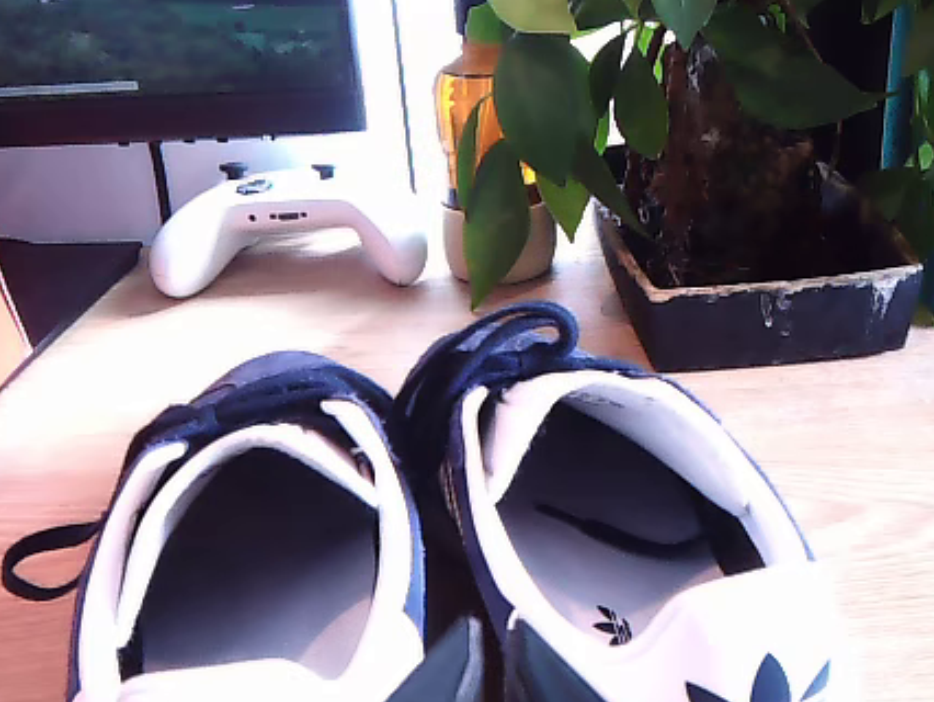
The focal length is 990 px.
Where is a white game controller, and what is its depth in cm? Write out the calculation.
Position in the image: (231, 216)
Endpoints: (159, 234), (421, 218)
Span in the image = √((421 − 159)² + (234 − 218)²) = 262 px
Actual span ≈ 14.7 cm
Distance = focal length × actual span ÷ span in the image = 990 × 14.7 ÷ 262 = 55.5 cm
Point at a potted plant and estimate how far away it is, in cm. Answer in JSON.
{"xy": [748, 257], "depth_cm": 50.7}
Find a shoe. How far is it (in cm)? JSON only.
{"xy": [625, 534], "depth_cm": 32.3}
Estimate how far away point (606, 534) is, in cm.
32.4
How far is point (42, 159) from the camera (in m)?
0.608
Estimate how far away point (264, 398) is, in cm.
28.5
